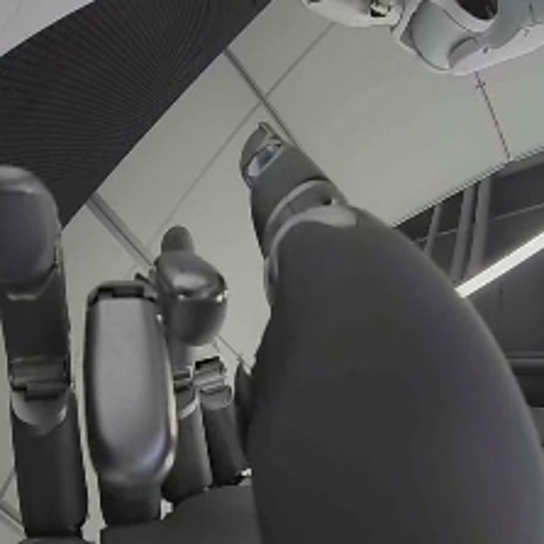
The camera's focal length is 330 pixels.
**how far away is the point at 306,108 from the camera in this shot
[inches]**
69.3 inches

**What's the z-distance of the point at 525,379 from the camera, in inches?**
87.3 inches

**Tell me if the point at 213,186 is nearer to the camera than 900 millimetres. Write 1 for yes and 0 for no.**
0

